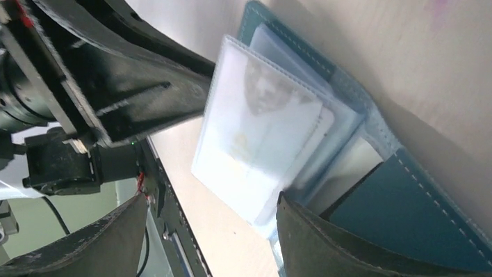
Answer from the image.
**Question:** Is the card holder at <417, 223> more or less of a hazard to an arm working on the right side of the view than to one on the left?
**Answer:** more

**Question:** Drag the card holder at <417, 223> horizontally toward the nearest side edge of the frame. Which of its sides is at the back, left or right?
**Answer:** left

